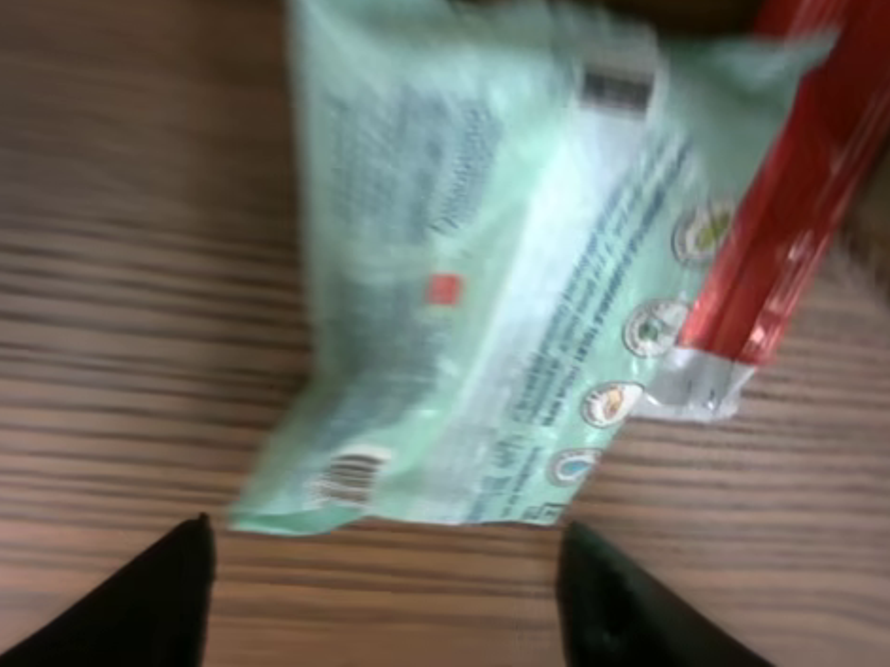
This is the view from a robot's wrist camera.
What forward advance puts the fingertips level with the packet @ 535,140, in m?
0.016m
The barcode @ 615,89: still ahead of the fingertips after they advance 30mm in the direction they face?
no
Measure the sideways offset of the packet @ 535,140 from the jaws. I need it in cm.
right: 2.1cm
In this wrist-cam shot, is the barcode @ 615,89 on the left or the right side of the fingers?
right
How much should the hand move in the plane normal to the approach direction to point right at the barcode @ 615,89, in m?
right: 0.031m and up: 0.066m
